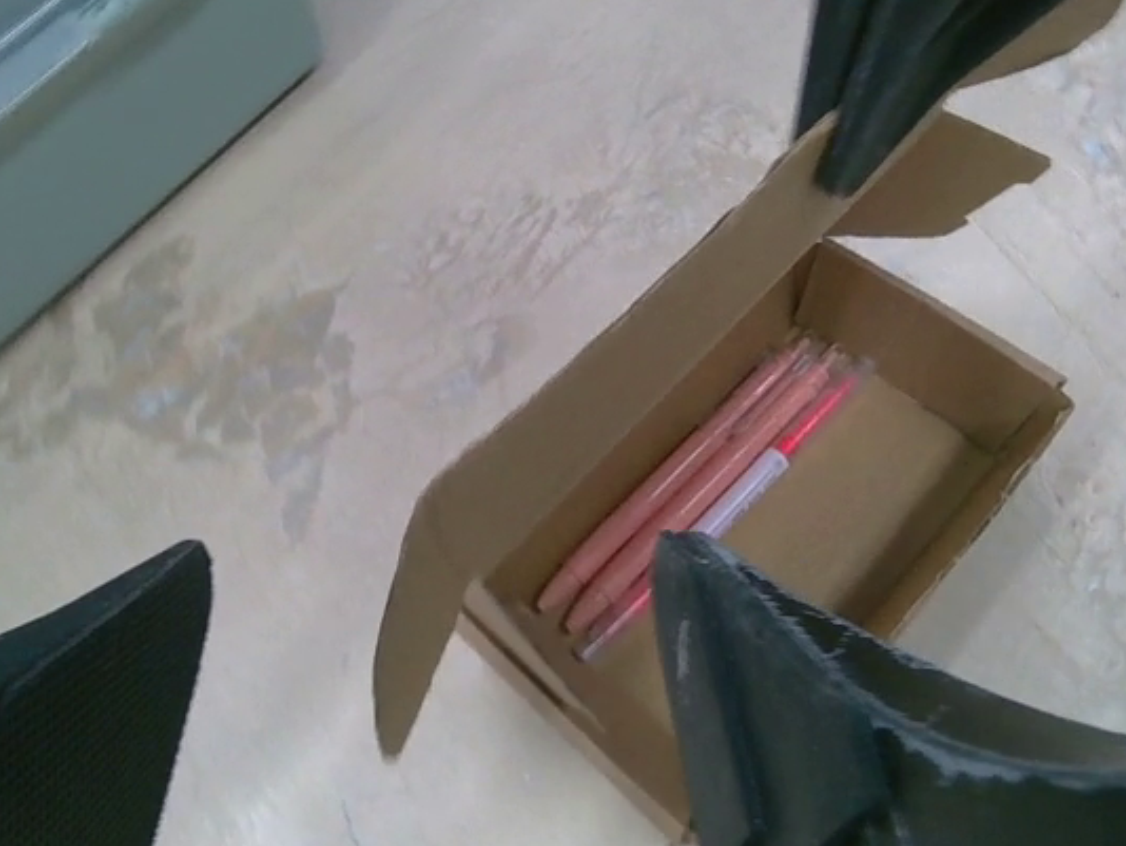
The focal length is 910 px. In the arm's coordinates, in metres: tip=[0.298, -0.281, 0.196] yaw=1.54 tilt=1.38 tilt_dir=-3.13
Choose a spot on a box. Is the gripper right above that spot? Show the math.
Box: pixel (878, 509)
Spot straight below the gripper: (466, 585)
Offset right in the image ~ 0.111 m
Offset up in the image ~ 0.074 m
Image right, in the arm's axes = (cos(yaw), sin(yaw)) = (cos(1.54), sin(1.54)) = (0.031, 1.000)
Image up, in the arm's axes = (-sin(yaw), cos(yaw)) = (-1.000, 0.031)
Move = offset right * image right + offset up * image up = 0.111 * (0.031, 1.000) + 0.074 * (-1.000, 0.031) = (-0.071, 0.113) m
New position = tip + move = (0.298, -0.281) + (-0.071, 0.113) = (0.227, -0.168) m
Length of the move = sqrt((-0.071)**2 + 0.113**2) = 0.133 m
Lined up (within 0.02 m)? 0.133 >= 0.02, so no
